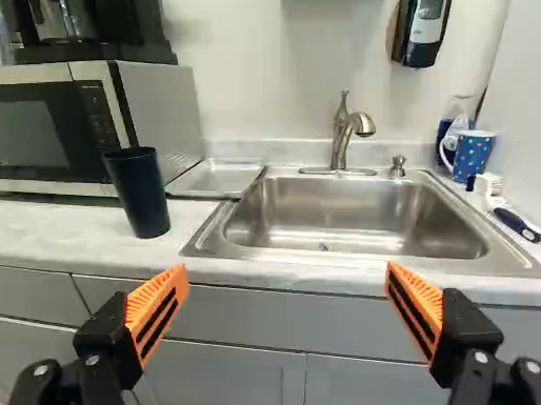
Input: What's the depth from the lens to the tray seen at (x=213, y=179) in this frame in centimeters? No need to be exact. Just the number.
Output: 76
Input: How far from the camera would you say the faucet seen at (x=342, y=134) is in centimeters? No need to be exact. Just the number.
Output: 74
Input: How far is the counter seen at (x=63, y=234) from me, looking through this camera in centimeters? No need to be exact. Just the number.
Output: 54
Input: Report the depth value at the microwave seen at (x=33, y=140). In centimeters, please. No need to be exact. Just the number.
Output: 59
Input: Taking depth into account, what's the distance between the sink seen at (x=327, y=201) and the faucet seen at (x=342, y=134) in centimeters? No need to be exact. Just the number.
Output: 21
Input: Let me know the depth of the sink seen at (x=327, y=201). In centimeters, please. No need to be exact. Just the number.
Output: 81
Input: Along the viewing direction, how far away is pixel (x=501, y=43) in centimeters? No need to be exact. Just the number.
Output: 64
